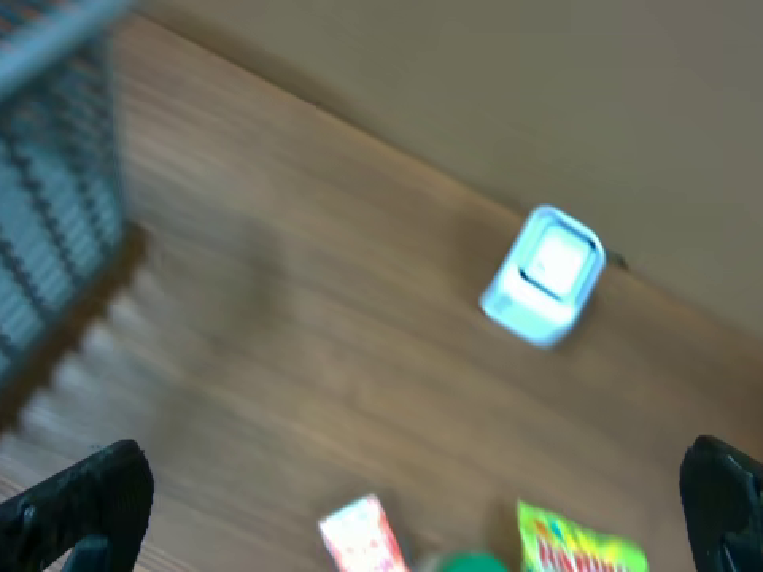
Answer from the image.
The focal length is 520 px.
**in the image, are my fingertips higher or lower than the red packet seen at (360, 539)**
In the image, the fingertips appear higher than the red packet seen at (360, 539).

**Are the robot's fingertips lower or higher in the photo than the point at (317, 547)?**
In the photo, the robot's fingertips appear higher than the point at (317, 547).

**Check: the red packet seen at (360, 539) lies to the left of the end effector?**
Yes

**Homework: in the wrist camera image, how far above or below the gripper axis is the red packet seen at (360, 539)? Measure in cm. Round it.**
Nudge it 30 centimetres down.

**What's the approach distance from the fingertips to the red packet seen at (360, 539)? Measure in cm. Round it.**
22 centimetres forward.

